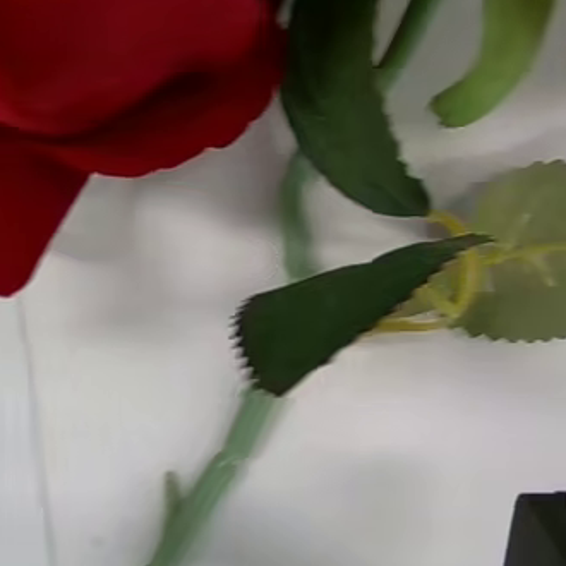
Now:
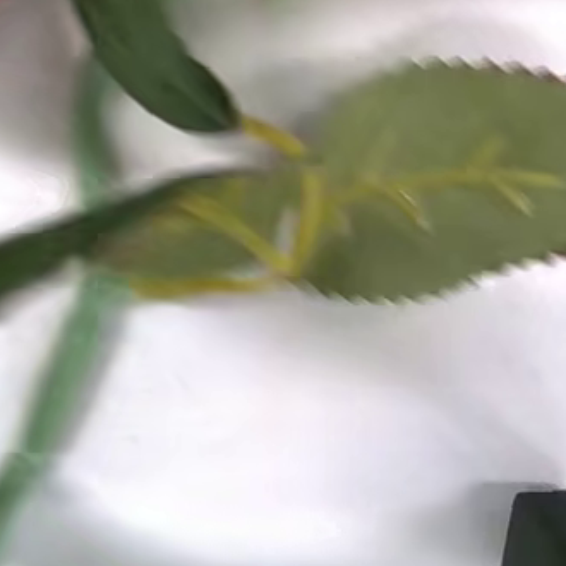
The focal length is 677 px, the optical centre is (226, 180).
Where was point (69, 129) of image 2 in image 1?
[274, 208]
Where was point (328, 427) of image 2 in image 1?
[473, 443]
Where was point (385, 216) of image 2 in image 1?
[520, 276]
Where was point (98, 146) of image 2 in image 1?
[298, 222]
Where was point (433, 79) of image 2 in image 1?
[557, 176]
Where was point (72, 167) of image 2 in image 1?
[279, 235]
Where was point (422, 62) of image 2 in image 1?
[549, 163]
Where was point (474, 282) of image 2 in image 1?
out of view
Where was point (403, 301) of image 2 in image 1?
[534, 342]
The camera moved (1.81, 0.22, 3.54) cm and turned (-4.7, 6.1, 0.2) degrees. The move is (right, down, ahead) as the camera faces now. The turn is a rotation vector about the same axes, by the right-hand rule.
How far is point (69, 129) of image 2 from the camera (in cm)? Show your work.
Match in image 1: (274, 208)
Lens distortion: small
Corrected for the turn = (274, 208) rotated by (4.7, -6.1, -0.2) degrees = (202, 152)
Parallax in x = 202 - 69 = 133 px
Pixels from centre = 202 - 226 = -24 px
Depth = (focal length * move right - pixels from centre * move ahead) / parallax = (677 * 1.81 - (-24) * 3.54) / 133 = (1225.37 - (-84.96)) / 133 = 1310.33 / 133 = 9.9 cm
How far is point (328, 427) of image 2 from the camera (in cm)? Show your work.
Match in image 1: (473, 443)
Lens distortion: small
Corrected for the turn = (473, 443) rotated by (4.7, -6.1, -0.2) degrees = (389, 373)
Parallax in x = 389 - 328 = 61 px
Pixels from centre = 389 - 226 = 163 px
Depth = (focal length * move right - pixels from centre * move ahead) / parallax = (677 * 1.81 - 163 * 3.54) / 61 = (1225.37 - 577.02) / 61 = 648.35 / 61 = 10.6 cm
